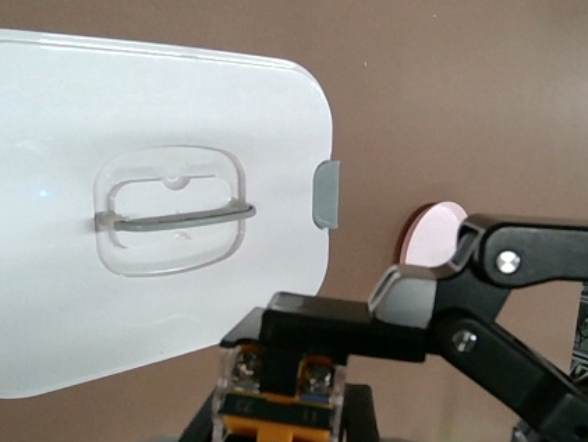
Taking 30 cm as the threshold, is the spot at 50,21 beyond it from the camera? Yes.
What distance separates the spot at 35,207 from the camera? 35.1 cm.
So how far is the spot at 35,207 from the spot at 31,98? 6.7 cm.
Would you say the spot at 87,101 sits under 20 cm away from the camera? No.
How far away from the viewer does the spot at 31,98 sit? 33.9 cm.
How much distance separates the camera from the spot at 424,134? 83.3 cm.
